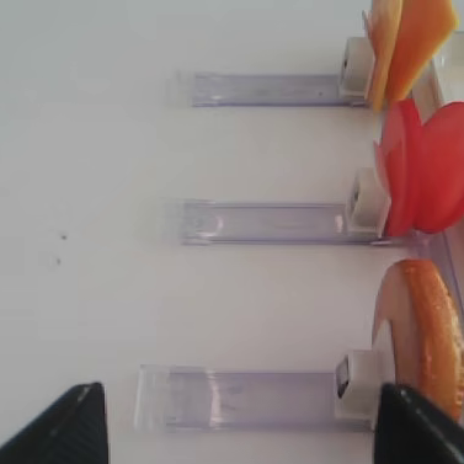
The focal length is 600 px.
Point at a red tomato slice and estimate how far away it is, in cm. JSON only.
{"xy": [458, 134], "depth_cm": 34.7}
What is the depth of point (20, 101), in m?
0.47
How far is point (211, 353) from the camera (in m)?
0.35
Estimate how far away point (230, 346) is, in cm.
35.0
